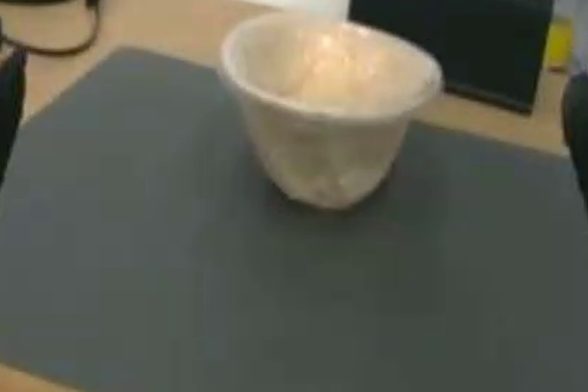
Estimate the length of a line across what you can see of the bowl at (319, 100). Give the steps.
Actual size ≈ 13.1 cm
Edges: (225, 41), (398, 150)
Apparent size = sqrt((398 - 225)^2 + (150 - 41)^2) = 204 px
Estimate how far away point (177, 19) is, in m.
0.81
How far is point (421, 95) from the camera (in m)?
0.45
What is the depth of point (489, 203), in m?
0.52
